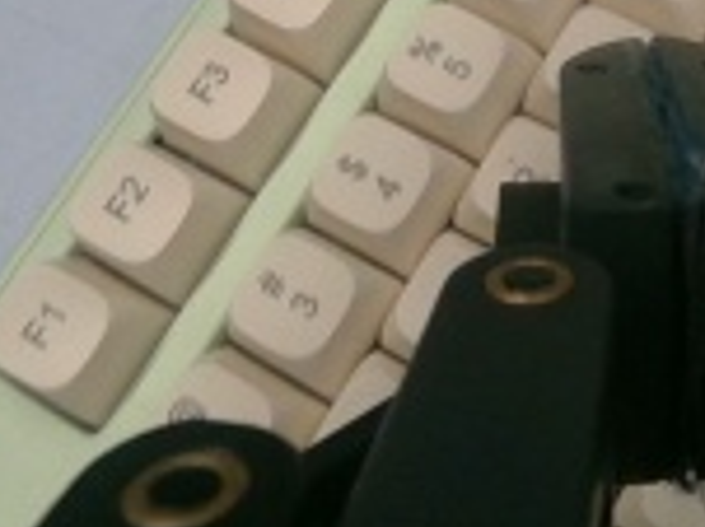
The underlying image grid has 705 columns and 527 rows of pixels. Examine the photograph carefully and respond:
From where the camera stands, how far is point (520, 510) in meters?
0.056

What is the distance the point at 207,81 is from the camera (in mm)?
146

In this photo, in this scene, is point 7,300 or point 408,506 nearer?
point 408,506

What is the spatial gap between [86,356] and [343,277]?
0.114ft

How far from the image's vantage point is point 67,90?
0.685 feet

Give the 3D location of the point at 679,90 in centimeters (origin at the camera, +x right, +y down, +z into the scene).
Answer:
(3.2, -1.7, 9.6)

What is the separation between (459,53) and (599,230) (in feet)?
0.203

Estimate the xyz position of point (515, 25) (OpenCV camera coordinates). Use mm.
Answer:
(22, -33, 138)

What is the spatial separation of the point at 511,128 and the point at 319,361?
39 millimetres

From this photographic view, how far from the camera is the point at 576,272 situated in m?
0.076

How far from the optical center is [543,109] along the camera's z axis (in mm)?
135

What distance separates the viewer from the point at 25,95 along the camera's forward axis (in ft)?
0.696

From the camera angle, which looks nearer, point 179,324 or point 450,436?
point 450,436

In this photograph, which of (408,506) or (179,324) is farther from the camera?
(179,324)

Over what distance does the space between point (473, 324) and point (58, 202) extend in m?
0.102

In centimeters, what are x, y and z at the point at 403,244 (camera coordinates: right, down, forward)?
(0.7, -0.2, 13.5)

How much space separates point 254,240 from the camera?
0.146m

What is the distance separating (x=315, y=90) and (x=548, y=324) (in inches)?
3.38

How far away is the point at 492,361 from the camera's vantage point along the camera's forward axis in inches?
2.69

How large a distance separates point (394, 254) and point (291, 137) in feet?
0.084

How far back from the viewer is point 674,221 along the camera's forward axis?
0.081 meters
